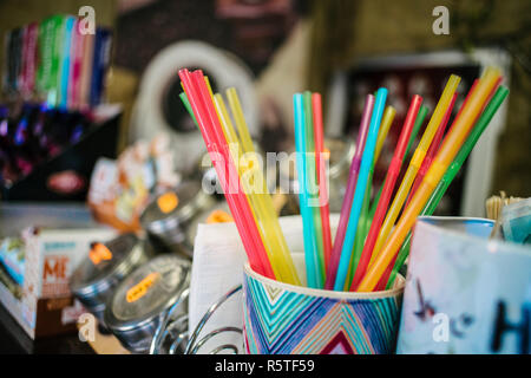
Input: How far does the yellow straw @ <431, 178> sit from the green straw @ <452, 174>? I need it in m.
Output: ~0.018 m
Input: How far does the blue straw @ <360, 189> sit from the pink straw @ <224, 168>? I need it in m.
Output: ~0.075 m
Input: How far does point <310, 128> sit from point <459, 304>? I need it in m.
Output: ~0.120 m
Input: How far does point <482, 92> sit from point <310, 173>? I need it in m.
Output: ~0.098 m
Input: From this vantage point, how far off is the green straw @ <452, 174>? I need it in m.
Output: Approximately 0.360 m.
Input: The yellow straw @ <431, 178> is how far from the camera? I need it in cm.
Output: Its depth is about 34.9 cm.
